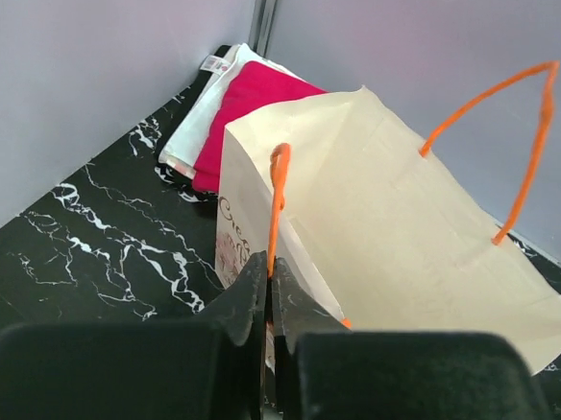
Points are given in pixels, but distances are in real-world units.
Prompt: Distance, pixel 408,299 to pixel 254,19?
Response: ~543 millimetres

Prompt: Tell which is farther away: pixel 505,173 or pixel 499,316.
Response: Pixel 505,173

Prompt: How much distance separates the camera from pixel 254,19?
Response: ~641 millimetres

